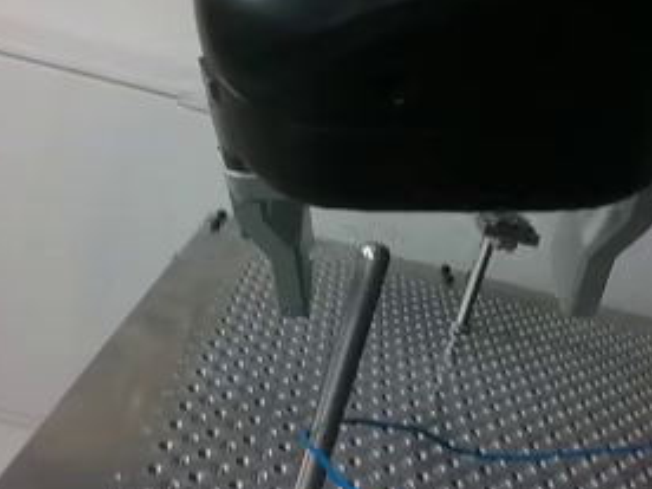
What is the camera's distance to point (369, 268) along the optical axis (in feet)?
0.850

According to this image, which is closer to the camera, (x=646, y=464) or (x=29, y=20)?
(x=646, y=464)

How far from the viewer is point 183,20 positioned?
3.746ft

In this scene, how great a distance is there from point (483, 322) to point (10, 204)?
0.917 meters

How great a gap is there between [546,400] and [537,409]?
21mm

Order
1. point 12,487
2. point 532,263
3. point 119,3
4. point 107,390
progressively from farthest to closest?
1. point 532,263
2. point 119,3
3. point 107,390
4. point 12,487

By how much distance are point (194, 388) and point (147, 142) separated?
833 millimetres

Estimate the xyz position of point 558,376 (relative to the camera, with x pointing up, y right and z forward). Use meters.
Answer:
(-0.107, 0.189, 0.568)

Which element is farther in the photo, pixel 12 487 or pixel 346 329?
pixel 12 487

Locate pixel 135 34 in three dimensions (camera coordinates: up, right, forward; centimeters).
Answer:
(32.7, -29.4, 115.7)

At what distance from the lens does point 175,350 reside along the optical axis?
47.1cm

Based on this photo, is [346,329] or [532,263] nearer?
[346,329]

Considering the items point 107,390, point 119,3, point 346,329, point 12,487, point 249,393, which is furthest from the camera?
point 119,3

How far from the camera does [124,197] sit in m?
1.237

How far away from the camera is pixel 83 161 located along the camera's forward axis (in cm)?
122.1

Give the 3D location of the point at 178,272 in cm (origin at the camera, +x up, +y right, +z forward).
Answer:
(-2.3, -11.8, 58.7)

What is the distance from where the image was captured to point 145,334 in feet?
1.580

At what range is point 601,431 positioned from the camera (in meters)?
0.498

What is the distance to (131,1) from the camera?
1141mm

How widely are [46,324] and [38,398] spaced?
0.521ft

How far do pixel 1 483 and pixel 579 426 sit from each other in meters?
0.367

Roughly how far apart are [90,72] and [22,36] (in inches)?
4.55

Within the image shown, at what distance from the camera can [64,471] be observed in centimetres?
34.3
